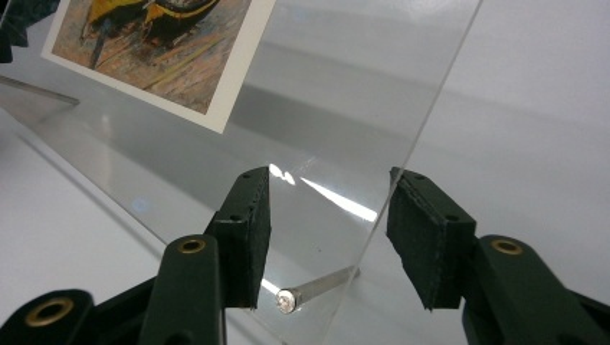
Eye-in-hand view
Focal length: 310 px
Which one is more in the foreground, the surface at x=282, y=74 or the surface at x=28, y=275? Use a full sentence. In the comparison between the surface at x=282, y=74 and the surface at x=28, y=275, the closer to the camera is the surface at x=28, y=275.
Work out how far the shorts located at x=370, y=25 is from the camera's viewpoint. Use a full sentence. I can't find the shorts in this picture.
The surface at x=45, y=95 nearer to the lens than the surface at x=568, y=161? no
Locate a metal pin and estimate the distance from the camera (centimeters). x=317, y=289, 15.5 centimetres
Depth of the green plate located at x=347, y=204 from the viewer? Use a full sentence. I can't spot any green plate.
